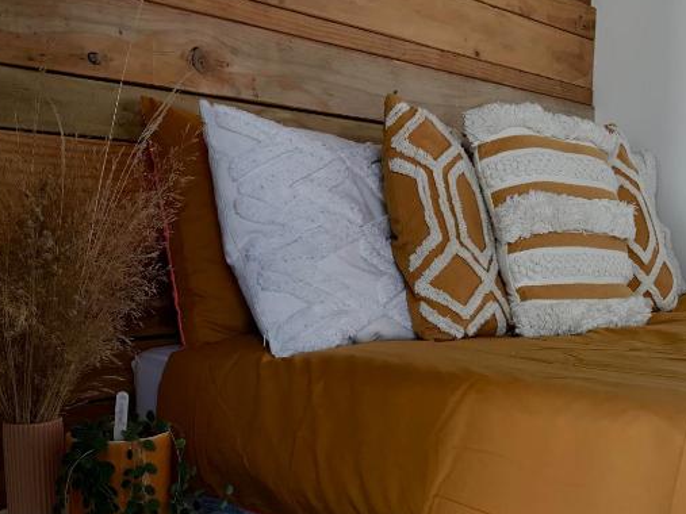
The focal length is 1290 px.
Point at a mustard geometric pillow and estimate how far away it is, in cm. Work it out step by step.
Pixel: (440, 227)
Edge pixels: (394, 95), (467, 336)
Size in pixels = sqrt((467 - 394)**2 + (336 - 95)**2) = 252 px
Real size ~ 43.2 cm
Depth = focal length * real size / size in pixels = 1290 * 43.2 / 252 = 221.1 cm
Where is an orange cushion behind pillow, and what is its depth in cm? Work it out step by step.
Pixel: (196, 238)
Edge pixels: (172, 111), (215, 338)
Size in pixels = sqrt((215 - 172)**2 + (338 - 111)**2) = 231 px
Real size ~ 38.6 cm
Depth = focal length * real size / size in pixels = 1290 * 38.6 / 231 = 215.6 cm
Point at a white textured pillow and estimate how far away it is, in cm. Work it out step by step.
Pixel: (306, 233)
Edge pixels: (236, 108), (363, 338)
Size in pixels = sqrt((363 - 236)**2 + (338 - 108)**2) = 263 px
Real size ~ 43.1 cm
Depth = focal length * real size / size in pixels = 1290 * 43.1 / 263 = 211.4 cm
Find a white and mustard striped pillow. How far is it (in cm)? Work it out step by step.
Pixel: (556, 219)
Edge pixels: (516, 106), (594, 328)
Size in pixels = sqrt((594 - 516)**2 + (328 - 106)**2) = 235 px
Real size ~ 42.5 cm
Depth = focal length * real size / size in pixels = 1290 * 42.5 / 235 = 233.3 cm
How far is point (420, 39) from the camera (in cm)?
273.7
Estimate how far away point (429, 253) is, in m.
2.190
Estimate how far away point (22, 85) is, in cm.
207.5
